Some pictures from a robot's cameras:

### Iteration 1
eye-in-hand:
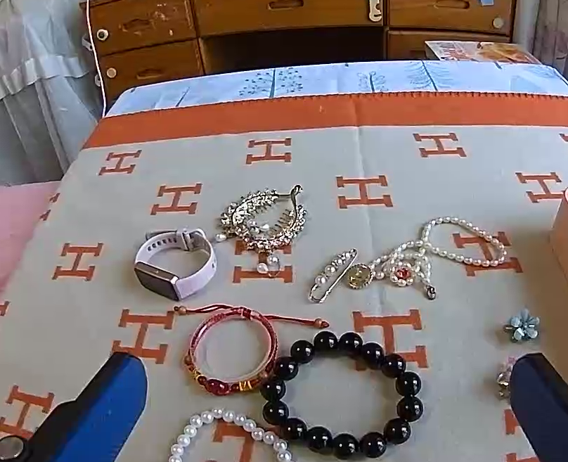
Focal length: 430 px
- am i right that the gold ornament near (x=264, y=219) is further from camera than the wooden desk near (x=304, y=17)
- Nope.

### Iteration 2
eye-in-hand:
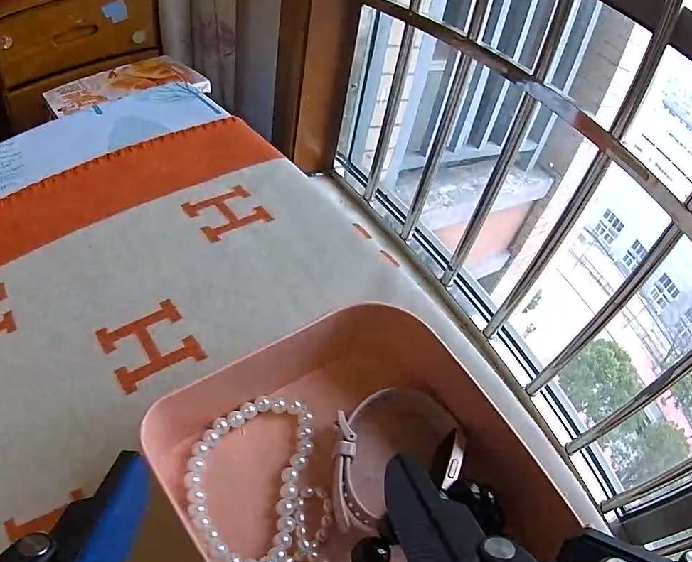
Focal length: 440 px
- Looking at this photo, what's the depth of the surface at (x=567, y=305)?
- 22.1 in.
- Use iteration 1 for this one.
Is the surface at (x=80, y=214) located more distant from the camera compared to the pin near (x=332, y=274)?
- Yep.

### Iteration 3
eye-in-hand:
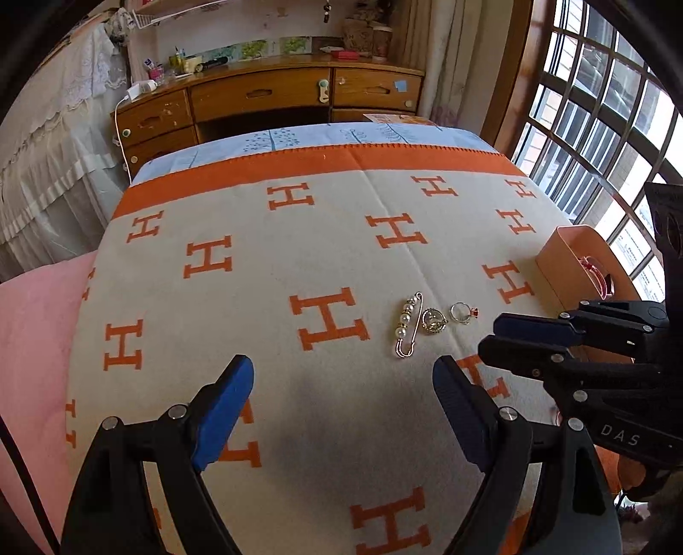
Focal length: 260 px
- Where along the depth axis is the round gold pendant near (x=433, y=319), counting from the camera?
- 7.3 in.
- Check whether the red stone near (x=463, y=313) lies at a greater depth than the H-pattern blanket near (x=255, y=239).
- Nope.
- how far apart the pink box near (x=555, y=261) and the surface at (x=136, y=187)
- 21.5 in.
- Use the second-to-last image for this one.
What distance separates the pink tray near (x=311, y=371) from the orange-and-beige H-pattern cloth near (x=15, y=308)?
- 7.0 in.
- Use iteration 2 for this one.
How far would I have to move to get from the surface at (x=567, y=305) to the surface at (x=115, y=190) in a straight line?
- 22.0 in.
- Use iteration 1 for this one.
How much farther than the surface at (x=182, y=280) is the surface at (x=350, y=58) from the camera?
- 31.1 in.
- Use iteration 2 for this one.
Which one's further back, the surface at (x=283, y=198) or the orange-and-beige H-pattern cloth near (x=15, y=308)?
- The surface at (x=283, y=198).
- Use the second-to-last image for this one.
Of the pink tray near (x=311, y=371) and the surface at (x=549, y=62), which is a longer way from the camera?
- The surface at (x=549, y=62).
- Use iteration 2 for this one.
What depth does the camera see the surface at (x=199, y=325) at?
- 8.7 in.
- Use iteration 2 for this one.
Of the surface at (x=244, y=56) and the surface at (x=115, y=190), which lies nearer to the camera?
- The surface at (x=115, y=190).
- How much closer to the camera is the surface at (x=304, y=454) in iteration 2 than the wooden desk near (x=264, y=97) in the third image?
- 20.2 in.
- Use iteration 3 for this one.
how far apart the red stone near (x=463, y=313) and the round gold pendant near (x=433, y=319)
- 1.1 in.
